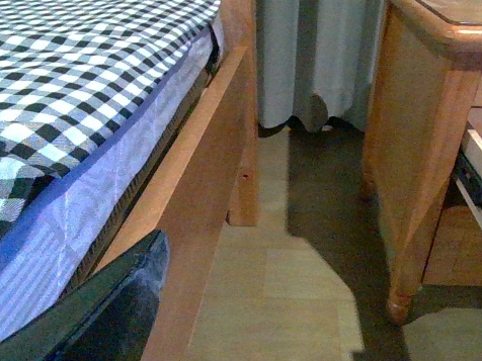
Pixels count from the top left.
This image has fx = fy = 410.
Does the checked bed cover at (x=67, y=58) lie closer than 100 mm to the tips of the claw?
no
